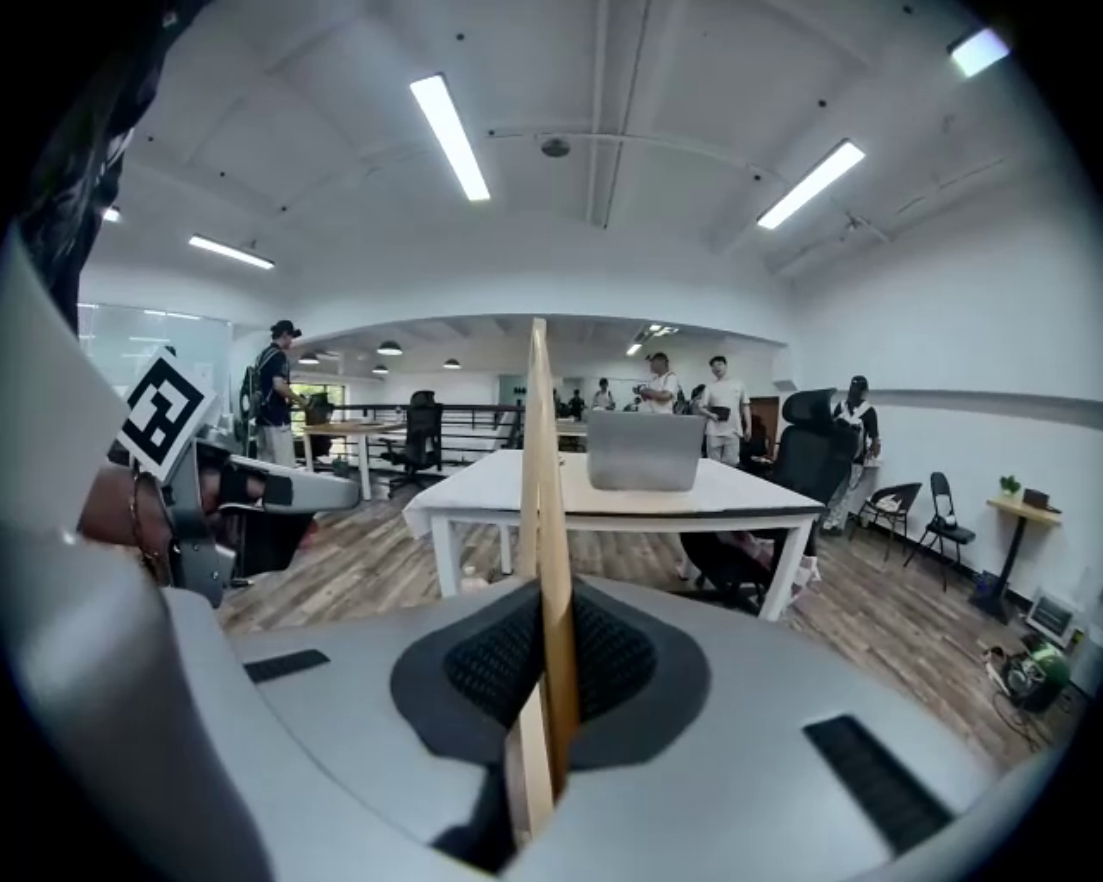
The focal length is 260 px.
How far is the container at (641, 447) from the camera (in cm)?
84.3
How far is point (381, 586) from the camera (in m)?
1.309
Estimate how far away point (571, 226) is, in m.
2.973
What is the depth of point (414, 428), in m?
2.670
